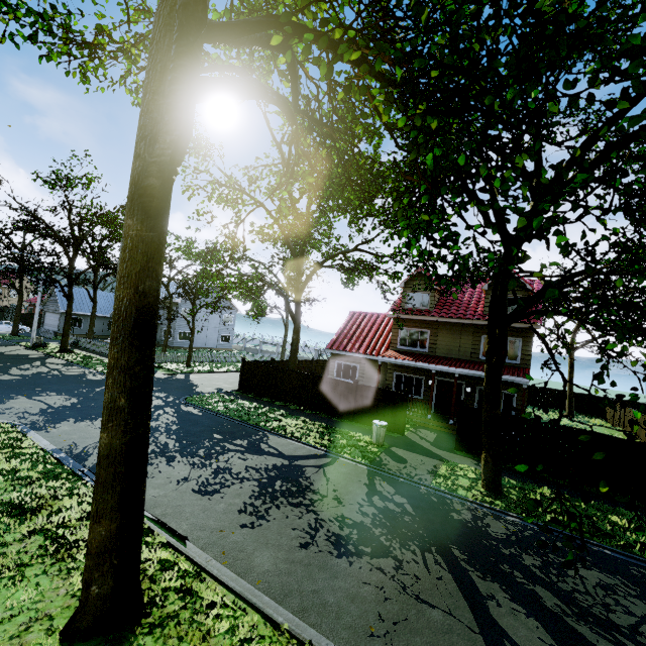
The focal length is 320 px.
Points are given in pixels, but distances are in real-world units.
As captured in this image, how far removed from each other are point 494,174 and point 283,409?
15.9 meters

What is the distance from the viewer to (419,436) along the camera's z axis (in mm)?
16000

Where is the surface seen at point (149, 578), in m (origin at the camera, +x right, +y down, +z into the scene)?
(-3.00, 4.44, 5.60)

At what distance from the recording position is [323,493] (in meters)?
9.48

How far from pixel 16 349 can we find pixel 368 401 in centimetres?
3154

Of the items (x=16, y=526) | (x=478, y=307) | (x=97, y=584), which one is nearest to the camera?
(x=97, y=584)

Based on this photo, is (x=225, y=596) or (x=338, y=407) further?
(x=338, y=407)

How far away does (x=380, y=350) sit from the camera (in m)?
23.1

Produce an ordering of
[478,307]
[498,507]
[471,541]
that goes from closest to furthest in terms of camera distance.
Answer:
[471,541] < [498,507] < [478,307]

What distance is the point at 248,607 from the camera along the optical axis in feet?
17.6

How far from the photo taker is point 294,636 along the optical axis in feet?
16.2

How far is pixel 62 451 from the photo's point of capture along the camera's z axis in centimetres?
1010

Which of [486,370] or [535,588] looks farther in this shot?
[486,370]

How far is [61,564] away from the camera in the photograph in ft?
18.6

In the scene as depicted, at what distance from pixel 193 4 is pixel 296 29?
1.29 metres

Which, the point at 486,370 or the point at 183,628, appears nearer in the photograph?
the point at 183,628

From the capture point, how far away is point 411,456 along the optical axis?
43.3 ft

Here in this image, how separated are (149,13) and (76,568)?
1239 cm

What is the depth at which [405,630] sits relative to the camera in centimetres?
528

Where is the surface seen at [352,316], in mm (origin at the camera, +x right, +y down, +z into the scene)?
(2524, -556, 27375)

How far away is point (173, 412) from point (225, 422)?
2.77 m

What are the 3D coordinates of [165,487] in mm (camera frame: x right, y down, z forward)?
(-4291, 4455, 8773)

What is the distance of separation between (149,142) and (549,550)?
39.8 ft
